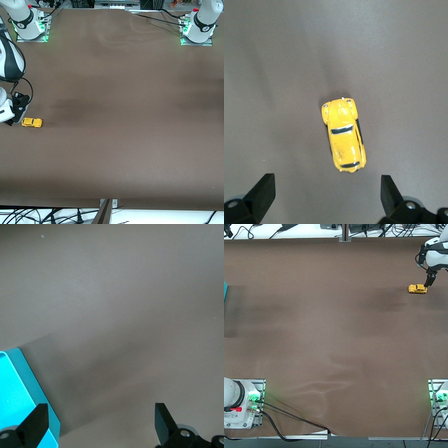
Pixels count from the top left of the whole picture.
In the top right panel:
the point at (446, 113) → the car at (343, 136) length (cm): 15.2
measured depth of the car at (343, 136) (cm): 22.9
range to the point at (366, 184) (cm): 27.3
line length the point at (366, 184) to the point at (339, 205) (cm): 5.4
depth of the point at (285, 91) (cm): 25.9
